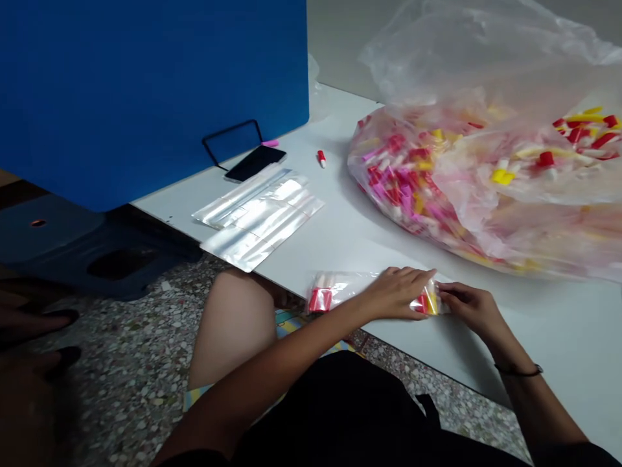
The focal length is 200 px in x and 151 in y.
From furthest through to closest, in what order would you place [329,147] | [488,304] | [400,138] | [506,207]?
[329,147]
[400,138]
[506,207]
[488,304]

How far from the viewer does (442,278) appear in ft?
1.16

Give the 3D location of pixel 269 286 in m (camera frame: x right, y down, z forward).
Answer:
(-0.081, 0.141, 0.429)

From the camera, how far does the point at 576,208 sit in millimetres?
228

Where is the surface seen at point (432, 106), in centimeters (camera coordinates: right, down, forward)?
(25.5, -35.6, 39.4)

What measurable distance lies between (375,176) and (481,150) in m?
0.19

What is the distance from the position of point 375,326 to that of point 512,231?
12.06 inches

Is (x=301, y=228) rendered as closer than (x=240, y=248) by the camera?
No

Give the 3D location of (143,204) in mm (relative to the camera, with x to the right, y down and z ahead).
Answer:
(-331, -77, 464)

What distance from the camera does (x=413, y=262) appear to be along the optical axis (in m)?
0.37

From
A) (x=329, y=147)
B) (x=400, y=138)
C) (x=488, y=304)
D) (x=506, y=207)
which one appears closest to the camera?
(x=488, y=304)

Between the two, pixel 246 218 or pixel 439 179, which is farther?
pixel 246 218

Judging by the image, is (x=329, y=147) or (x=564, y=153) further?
(x=329, y=147)

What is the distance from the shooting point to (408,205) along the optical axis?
35.4cm

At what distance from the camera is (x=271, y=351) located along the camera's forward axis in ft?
0.83

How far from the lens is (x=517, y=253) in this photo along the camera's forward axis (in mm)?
268

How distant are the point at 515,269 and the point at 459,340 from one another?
7.17 inches

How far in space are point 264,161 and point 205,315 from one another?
0.45m

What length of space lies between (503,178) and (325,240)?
12.93 inches

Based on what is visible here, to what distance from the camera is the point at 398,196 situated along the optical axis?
360mm

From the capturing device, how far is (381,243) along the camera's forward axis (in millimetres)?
395

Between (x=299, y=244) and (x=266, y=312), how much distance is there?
0.17m

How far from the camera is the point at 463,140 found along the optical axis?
0.30 m
